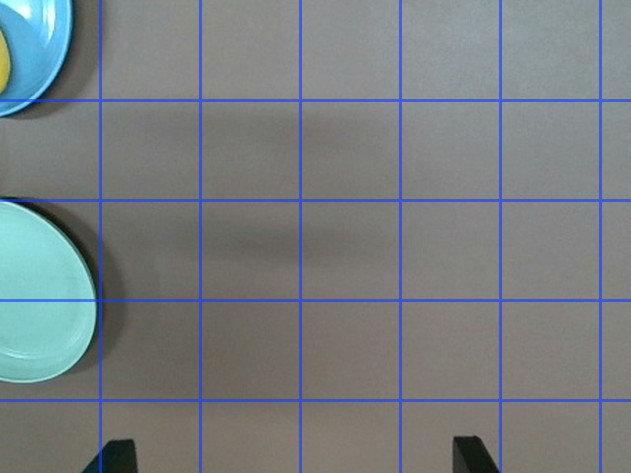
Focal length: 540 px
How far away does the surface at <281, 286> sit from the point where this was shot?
52.2 cm
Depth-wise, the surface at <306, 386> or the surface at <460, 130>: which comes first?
the surface at <460, 130>
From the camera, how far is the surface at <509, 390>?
51.9 cm
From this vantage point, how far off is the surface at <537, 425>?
52.5 cm
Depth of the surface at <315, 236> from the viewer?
50.2 cm
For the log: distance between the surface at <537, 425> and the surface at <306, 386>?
23.6 cm
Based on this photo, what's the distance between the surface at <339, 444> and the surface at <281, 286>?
18.7 cm
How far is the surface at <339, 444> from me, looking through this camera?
56.4 cm
